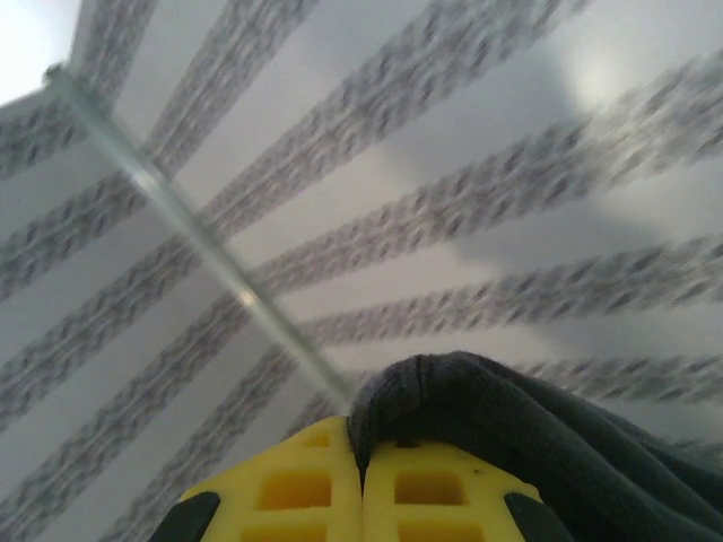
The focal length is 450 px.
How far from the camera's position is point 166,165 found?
2.390 feet

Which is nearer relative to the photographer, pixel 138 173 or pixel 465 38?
pixel 465 38

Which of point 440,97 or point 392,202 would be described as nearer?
point 440,97

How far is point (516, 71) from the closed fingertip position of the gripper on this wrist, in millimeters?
346

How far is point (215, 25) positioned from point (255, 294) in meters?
0.465

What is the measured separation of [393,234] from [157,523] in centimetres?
57.7

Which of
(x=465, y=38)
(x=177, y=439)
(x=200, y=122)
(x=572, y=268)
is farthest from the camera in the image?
(x=177, y=439)

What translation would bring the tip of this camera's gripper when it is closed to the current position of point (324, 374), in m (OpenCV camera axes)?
(-0.074, 0.162, 0.797)

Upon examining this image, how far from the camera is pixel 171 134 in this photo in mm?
667

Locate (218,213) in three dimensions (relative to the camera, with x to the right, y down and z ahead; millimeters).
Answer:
(-238, -103, 739)

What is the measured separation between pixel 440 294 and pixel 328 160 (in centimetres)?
21.8

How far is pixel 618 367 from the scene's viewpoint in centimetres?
48.9

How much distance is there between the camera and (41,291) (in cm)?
64.4

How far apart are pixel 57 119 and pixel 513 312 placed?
739 mm

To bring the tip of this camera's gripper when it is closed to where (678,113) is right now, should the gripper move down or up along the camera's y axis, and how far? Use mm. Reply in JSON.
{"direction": "up", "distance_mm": 149}

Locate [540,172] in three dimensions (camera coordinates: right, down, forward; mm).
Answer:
(159, -92, 393)

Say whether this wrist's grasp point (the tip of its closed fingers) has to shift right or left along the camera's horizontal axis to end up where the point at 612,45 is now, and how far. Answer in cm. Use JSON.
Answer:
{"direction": "right", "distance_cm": 17.3}

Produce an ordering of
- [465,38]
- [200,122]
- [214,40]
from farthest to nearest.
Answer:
1. [200,122]
2. [214,40]
3. [465,38]

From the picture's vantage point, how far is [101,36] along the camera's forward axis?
2.014 feet

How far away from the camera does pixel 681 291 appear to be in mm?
392

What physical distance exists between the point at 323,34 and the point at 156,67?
0.294 metres

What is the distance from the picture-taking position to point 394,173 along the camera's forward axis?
484 mm

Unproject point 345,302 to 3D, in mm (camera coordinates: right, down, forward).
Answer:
(-26, 42, 707)

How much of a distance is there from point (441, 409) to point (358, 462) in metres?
0.020

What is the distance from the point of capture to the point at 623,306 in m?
0.436

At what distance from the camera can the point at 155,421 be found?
2.312ft

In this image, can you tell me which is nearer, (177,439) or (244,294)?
(177,439)
